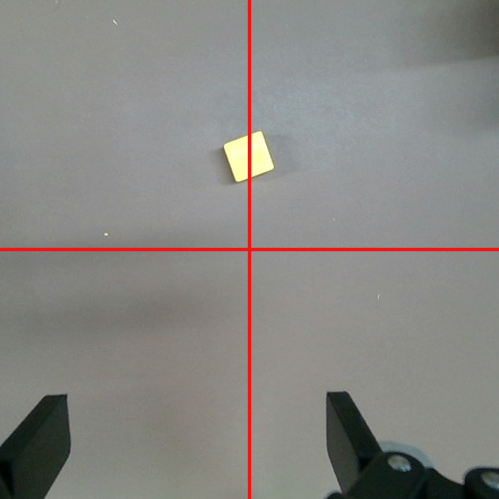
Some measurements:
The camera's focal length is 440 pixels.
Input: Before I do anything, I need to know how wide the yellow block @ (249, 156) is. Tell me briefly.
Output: Maybe 5.5cm.
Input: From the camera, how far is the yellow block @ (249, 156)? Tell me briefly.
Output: I'd estimate 55.0cm.
